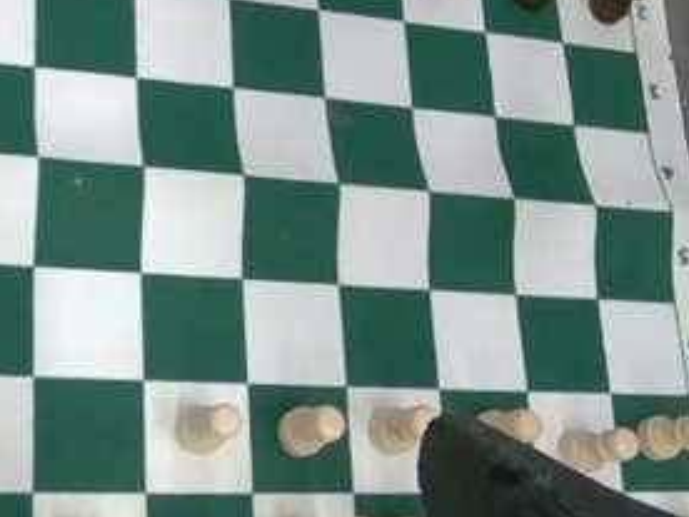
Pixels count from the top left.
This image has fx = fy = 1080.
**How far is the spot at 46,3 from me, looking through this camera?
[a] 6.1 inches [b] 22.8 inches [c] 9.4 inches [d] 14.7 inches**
[d] 14.7 inches

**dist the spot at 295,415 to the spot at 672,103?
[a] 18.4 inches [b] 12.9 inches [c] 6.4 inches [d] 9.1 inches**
[d] 9.1 inches

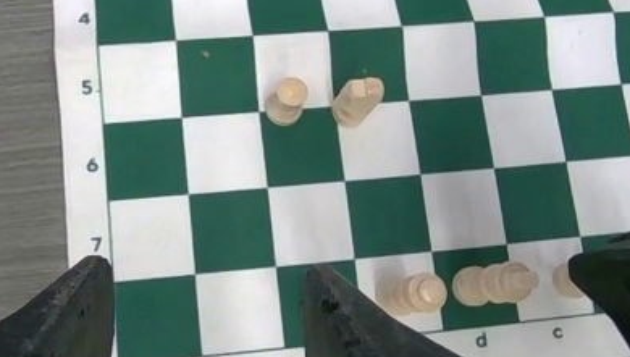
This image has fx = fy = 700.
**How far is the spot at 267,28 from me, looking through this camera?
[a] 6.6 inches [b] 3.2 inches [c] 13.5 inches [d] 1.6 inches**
[c] 13.5 inches

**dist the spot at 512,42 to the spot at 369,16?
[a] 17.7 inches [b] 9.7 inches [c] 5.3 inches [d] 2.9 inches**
[d] 2.9 inches

